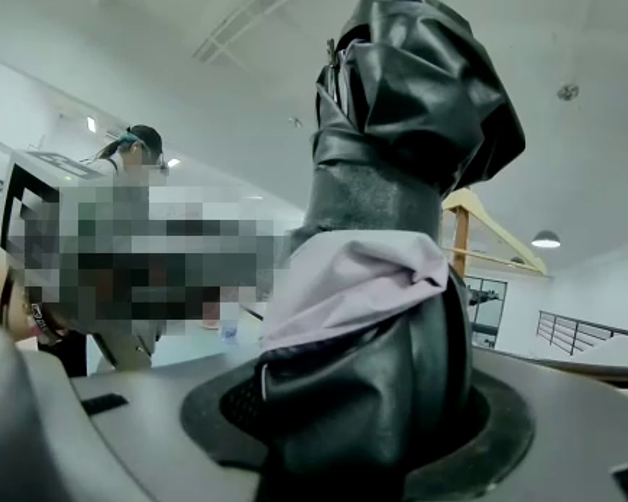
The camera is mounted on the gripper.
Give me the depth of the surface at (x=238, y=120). 10.5 ft
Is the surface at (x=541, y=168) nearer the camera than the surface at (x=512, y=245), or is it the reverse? the surface at (x=512, y=245)
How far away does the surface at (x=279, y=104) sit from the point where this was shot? 10.5 ft
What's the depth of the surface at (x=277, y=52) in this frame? 7.1 ft
